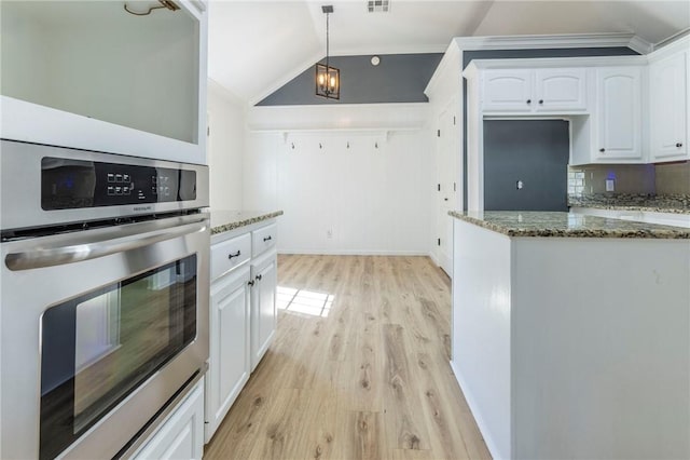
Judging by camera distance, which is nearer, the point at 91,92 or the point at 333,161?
the point at 91,92

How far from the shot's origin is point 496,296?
1.32 m

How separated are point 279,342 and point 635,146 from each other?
154 inches

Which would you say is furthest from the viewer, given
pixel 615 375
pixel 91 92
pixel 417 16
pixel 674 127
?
pixel 417 16

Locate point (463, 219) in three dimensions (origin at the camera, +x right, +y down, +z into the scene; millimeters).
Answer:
(618, -54, 1767)

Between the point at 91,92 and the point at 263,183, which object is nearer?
the point at 91,92

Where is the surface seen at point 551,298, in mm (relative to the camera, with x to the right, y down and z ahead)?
(706, 234, 1154)

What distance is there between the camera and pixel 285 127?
580 centimetres

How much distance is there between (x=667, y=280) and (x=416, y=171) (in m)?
4.64

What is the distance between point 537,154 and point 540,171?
18 cm

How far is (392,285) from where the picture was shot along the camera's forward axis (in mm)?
3930

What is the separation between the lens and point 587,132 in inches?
137

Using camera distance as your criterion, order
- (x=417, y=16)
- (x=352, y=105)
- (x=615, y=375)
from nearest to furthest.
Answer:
(x=615, y=375)
(x=417, y=16)
(x=352, y=105)

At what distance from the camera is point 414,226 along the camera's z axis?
18.6 feet

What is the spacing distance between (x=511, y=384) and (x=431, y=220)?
4.50m

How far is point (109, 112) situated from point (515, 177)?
12.4 feet

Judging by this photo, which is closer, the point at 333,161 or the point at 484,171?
the point at 484,171

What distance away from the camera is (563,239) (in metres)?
1.14

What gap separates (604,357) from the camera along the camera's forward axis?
115cm

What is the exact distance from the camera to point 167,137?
0.96 m

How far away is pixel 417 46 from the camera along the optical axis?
5.45 metres

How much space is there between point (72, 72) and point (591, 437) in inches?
73.0

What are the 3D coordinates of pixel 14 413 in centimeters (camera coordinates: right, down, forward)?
(-49, 27, 50)
